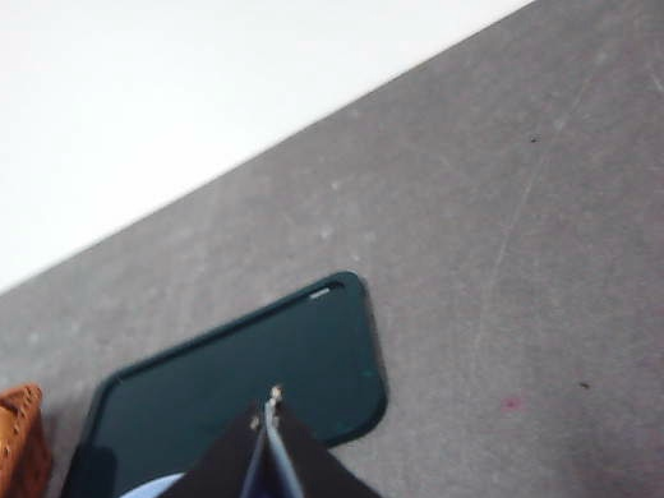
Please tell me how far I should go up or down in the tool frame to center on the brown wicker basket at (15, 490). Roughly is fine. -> 21 cm down.
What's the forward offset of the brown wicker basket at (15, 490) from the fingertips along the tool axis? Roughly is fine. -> Roughly 24 cm.
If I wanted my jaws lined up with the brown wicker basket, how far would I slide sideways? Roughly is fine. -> 18 cm left.
